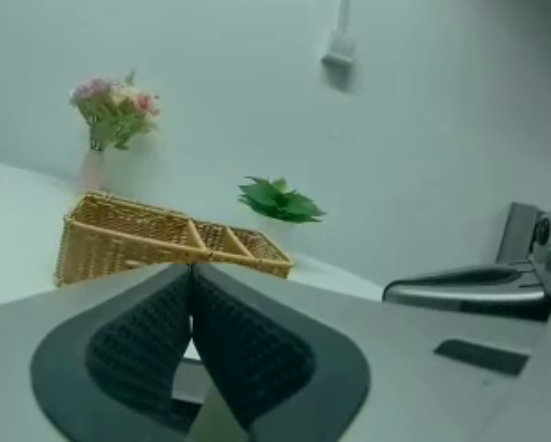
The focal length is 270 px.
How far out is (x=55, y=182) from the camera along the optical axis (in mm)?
583

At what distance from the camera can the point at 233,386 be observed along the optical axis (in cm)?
9.9

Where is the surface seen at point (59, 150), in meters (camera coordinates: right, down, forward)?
(-0.621, -0.173, 0.619)

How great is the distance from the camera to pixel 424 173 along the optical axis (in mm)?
1003

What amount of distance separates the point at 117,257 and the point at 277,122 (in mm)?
625

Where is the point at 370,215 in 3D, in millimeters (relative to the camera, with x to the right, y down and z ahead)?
(317, -10, 970)

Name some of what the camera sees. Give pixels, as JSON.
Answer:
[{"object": "wicker box", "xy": [155, 233]}]

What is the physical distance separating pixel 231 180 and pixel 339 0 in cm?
69.7

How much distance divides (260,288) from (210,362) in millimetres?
41

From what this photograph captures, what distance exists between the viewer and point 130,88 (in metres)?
0.54

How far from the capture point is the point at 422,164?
3.252 ft

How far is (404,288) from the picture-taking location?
201 mm

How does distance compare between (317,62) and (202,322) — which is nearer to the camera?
(202,322)

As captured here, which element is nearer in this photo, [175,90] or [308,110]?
[175,90]

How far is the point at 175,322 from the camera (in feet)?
0.34

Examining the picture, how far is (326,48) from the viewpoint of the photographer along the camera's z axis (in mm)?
744

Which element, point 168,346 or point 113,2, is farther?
point 113,2

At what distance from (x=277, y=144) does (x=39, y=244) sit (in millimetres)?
659
